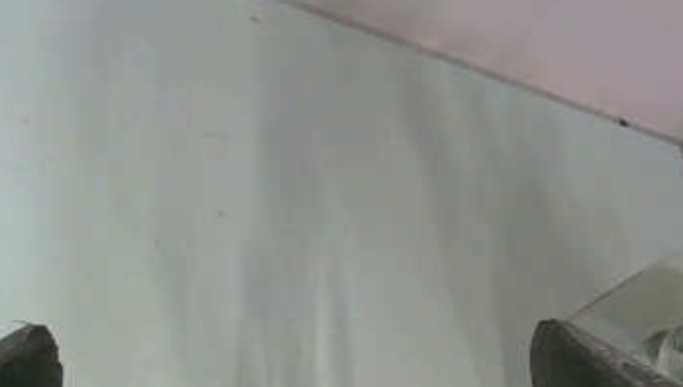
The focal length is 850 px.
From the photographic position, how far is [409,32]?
847 mm

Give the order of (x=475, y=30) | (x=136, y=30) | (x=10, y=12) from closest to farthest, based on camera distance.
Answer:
(x=10, y=12) < (x=136, y=30) < (x=475, y=30)

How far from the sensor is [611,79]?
93.7cm

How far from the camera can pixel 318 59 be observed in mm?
754

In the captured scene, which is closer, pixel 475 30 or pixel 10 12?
pixel 10 12

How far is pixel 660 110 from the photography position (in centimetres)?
98.8

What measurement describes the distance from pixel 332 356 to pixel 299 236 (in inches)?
3.77

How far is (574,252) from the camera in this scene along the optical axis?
31.00 inches

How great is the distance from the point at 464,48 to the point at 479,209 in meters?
0.20

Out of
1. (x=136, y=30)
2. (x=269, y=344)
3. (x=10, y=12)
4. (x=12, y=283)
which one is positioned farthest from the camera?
(x=136, y=30)

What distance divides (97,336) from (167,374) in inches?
1.92

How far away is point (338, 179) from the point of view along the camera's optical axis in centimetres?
68.0

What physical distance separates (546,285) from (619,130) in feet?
0.95

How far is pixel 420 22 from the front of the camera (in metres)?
0.84

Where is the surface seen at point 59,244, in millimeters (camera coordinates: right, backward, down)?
(-177, -520, 32)

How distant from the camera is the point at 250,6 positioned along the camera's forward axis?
2.443 ft

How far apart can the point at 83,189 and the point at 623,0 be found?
0.56 meters

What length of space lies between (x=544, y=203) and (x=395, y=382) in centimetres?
28.8

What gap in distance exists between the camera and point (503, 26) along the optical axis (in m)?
0.85

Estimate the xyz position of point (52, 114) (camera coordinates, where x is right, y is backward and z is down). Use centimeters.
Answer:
(-19.9, -57.2, -5.3)

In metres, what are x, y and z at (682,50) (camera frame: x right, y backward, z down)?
(0.357, -0.912, -0.149)

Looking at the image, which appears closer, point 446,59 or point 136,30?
point 136,30

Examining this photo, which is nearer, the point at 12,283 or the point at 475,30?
the point at 12,283
